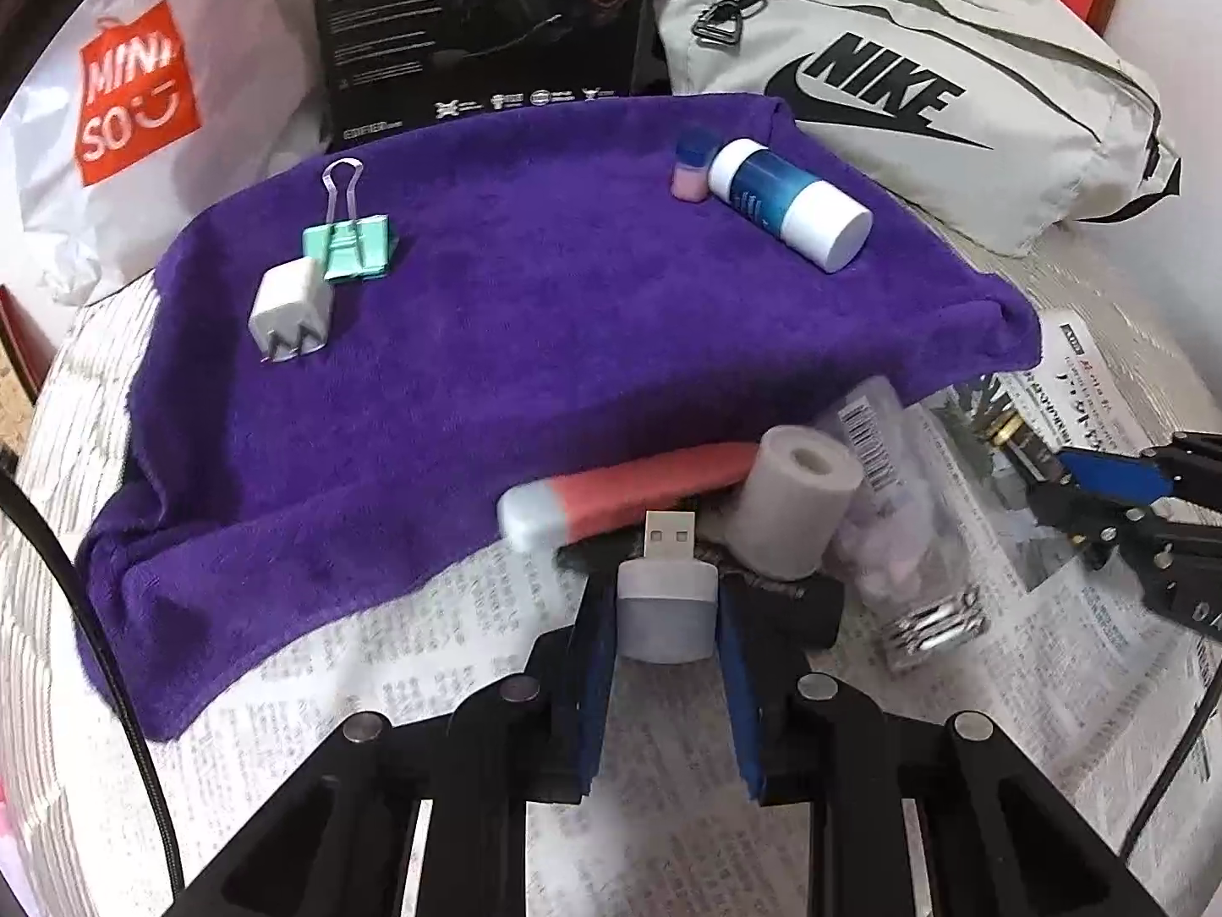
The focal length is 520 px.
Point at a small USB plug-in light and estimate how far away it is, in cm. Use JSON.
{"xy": [667, 598], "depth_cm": 10.8}
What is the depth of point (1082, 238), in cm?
36.2
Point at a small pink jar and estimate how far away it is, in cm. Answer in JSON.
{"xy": [691, 171], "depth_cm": 21.9}
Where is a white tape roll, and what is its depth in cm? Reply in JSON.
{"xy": [788, 509], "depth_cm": 12.5}
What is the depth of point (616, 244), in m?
0.210
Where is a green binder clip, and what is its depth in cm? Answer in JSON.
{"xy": [348, 243], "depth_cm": 17.5}
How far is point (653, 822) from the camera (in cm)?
10.5
